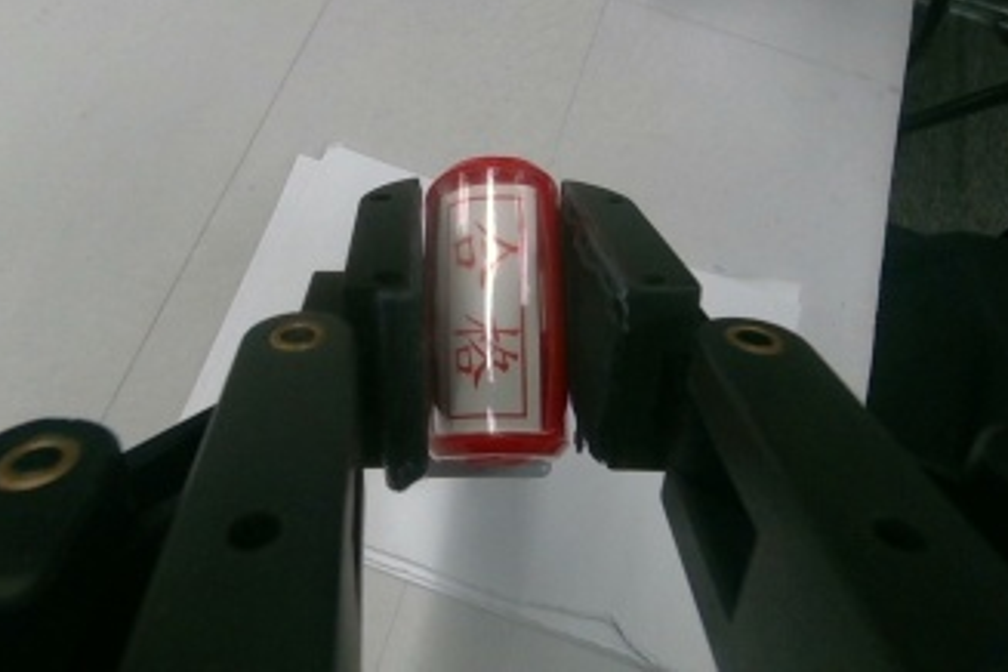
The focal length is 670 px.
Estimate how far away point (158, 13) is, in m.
0.224
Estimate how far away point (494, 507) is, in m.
0.172
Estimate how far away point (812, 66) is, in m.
0.232
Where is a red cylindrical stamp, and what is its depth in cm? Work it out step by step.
Position in the image: (491, 201)
Edge pixels: (489, 158), (501, 463)
Size in pixels = √((501 - 489)² + (463 - 158)²) = 305 px
Physical size ≈ 4.8 cm
Depth = focal length · physical size / size in pixels = 670 · 4.8 / 305 = 10.5 cm
